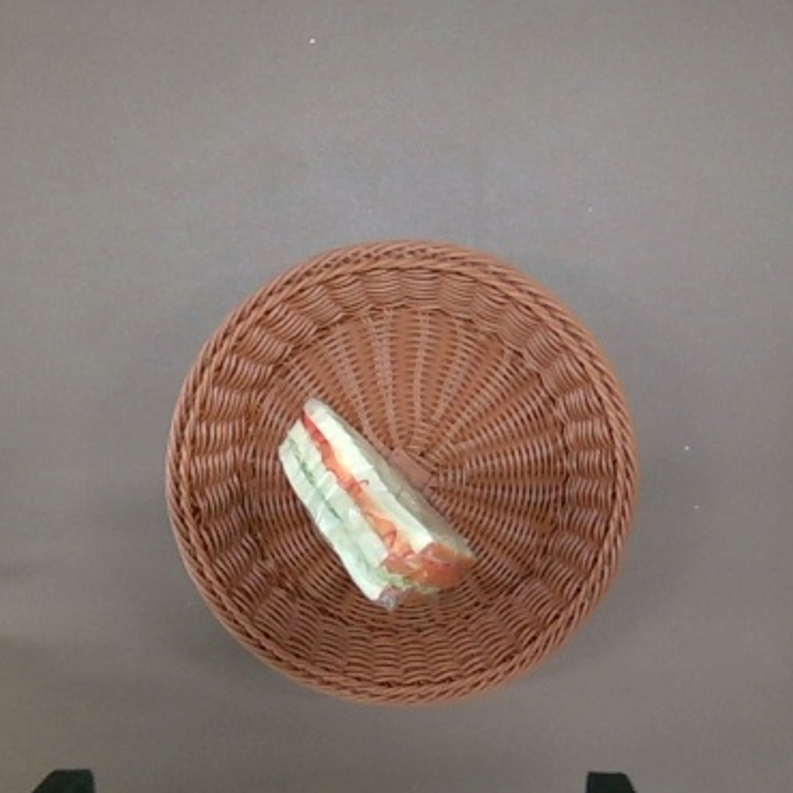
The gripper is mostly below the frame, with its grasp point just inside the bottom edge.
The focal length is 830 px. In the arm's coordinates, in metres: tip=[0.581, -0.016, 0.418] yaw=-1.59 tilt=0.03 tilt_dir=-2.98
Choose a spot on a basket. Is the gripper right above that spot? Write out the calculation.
Basket: pixel (468, 373)
Where the gripper would land: (381, 506)
Offset right in the picture ≈ 0.057 m
Offset up in the picture ≈ 0.072 m
Picture right, in the arm's axes = (cos(yaw), sin(yaw)) = (cos(-1.59), sin(-1.59)) = (-0.019, -1.000)
Picture up, in the arm's axes = (-sin(yaw), cos(yaw)) = (1.000, -0.019)
Move = offset right × picture right + offset up × picture up = 0.057 × (-0.019, -1.000) + 0.072 × (1.000, -0.019) = (0.071, -0.058) m
Goal = tip + move = (0.581, -0.016) + (0.071, -0.058) = (0.652, -0.074) m
Length of the move = √(0.071² + (-0.058)²) = 0.092 m
Lined up (within 0.02 m)? 0.092 ≥ 0.02, so no
